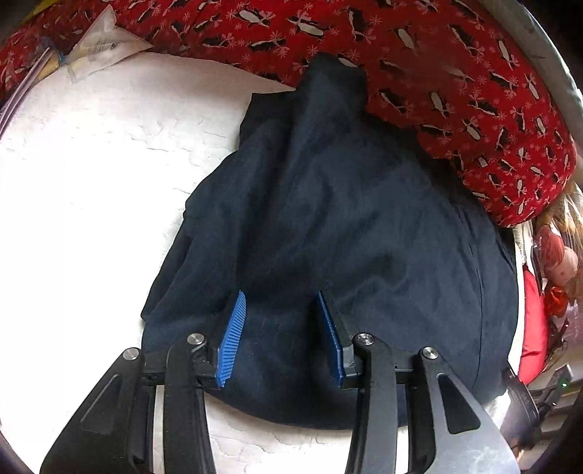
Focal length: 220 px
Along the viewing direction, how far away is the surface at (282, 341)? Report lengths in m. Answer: 0.125 m or so.
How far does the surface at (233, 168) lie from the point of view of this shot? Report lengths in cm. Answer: It's about 14.8 cm away.
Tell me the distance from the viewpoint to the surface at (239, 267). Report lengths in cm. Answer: Somewhere near 13.1 cm.
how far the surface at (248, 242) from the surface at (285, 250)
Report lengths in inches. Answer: Somewhere around 0.9 in.
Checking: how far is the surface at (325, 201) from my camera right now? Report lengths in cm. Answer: The surface at (325, 201) sits about 15.0 cm away.
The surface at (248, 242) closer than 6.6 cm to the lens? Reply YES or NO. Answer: NO
